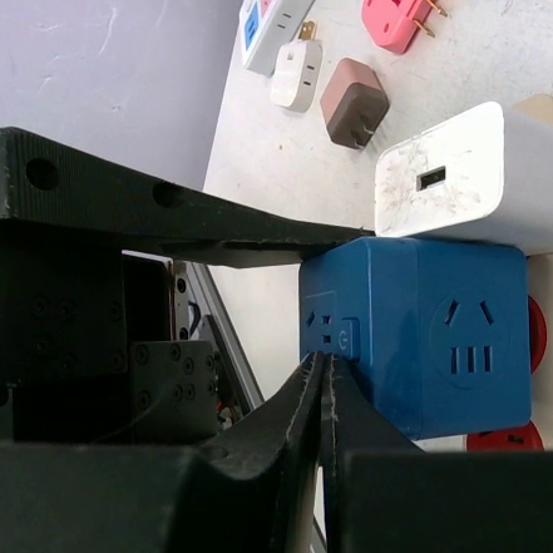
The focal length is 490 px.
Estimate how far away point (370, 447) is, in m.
0.08
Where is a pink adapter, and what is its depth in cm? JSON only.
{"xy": [391, 21], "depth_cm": 29.8}
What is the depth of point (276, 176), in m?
0.49
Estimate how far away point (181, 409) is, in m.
0.18
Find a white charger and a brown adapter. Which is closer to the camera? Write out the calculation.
White charger: pixel (489, 176), depth ≈ 12.8 cm
Brown adapter: pixel (355, 103), depth ≈ 31.7 cm
Depths: 12.8 < 31.7
Closer to the camera: white charger
